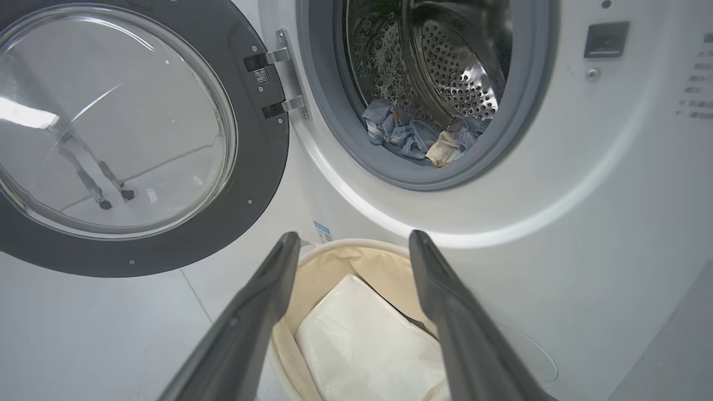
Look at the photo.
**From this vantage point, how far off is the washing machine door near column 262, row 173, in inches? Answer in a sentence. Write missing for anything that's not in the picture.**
The distance between the lens and the washing machine door near column 262, row 173 is 18.7 inches.

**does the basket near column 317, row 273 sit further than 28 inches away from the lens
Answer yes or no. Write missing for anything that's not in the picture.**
no

